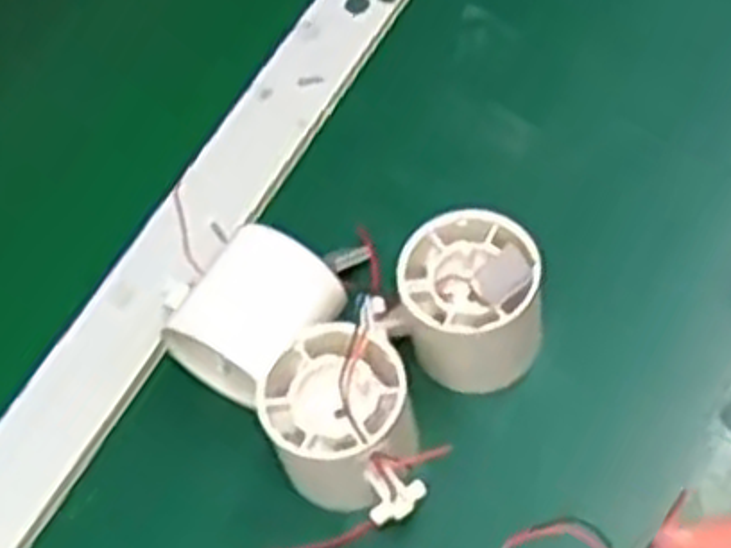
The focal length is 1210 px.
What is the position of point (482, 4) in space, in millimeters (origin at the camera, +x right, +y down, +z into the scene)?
(58, -133, 598)

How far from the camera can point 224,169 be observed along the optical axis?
1.822ft

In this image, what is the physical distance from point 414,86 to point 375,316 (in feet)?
0.46

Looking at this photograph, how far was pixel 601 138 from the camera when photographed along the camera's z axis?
0.55 meters

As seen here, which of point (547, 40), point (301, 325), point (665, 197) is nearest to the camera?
point (301, 325)

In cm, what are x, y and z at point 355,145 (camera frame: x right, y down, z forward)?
(-0.4, -5.8, 55.5)

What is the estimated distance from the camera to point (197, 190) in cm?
55.3

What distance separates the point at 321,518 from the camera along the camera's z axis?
47.3 centimetres

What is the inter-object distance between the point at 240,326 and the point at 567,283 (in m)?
0.14

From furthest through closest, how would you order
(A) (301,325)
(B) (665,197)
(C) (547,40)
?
(C) (547,40)
(B) (665,197)
(A) (301,325)

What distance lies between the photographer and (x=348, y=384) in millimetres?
451

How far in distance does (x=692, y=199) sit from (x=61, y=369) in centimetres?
28.1

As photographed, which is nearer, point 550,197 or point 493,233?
point 493,233

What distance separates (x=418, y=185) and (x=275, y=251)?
0.305 ft

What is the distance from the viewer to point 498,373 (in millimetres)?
487

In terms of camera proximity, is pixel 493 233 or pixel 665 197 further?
pixel 665 197

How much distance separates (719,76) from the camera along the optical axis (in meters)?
0.55

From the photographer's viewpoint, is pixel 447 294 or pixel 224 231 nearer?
pixel 447 294

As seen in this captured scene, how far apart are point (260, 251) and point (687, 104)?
211 mm

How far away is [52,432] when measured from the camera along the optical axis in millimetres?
502

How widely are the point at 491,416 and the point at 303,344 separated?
8.6 cm

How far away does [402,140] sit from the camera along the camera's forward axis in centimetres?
55.9

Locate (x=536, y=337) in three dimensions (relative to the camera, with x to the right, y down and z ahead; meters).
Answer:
(0.070, 0.026, 0.492)
